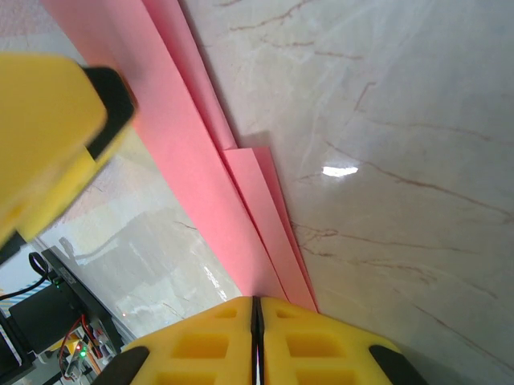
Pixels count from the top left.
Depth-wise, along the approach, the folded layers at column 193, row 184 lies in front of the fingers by 1.3 cm.
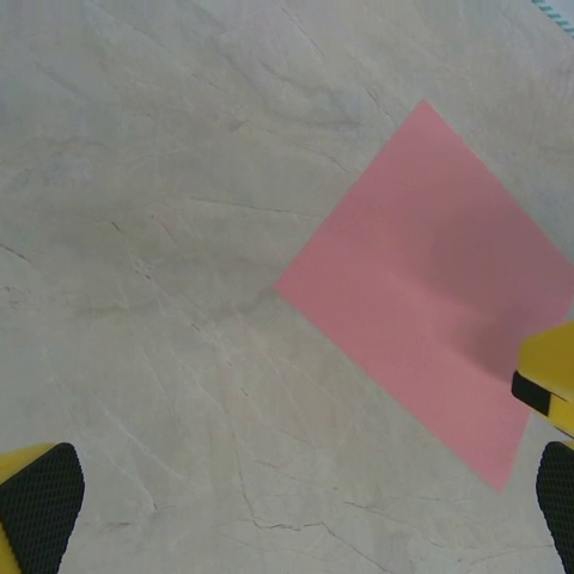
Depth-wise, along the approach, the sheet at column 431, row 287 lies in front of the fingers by 19.9 cm.
